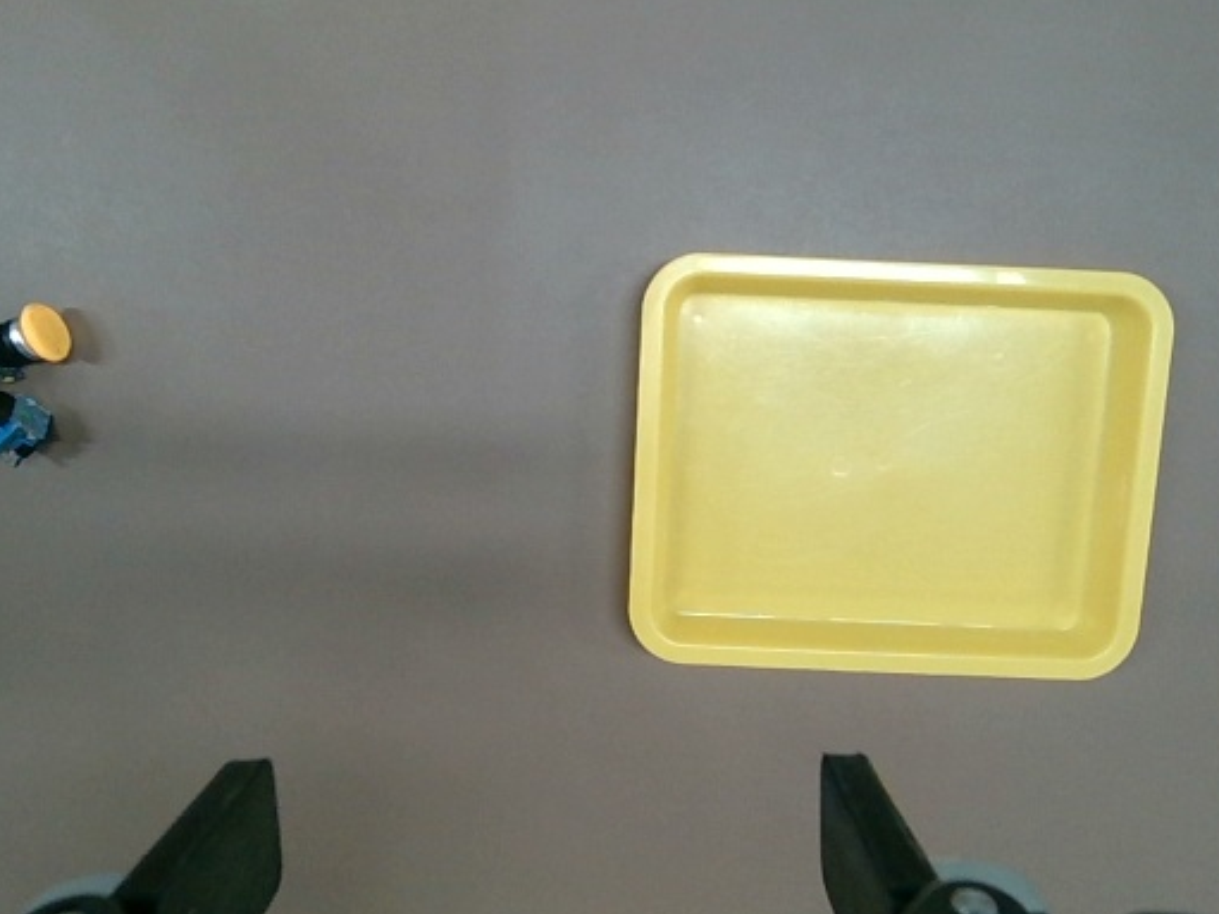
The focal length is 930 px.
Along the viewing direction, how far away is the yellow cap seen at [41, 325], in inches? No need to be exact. 23 in
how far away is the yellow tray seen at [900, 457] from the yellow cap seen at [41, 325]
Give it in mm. 559 mm
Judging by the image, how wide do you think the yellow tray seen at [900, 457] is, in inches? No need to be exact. 13 in
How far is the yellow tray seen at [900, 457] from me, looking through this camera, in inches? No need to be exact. 24 in
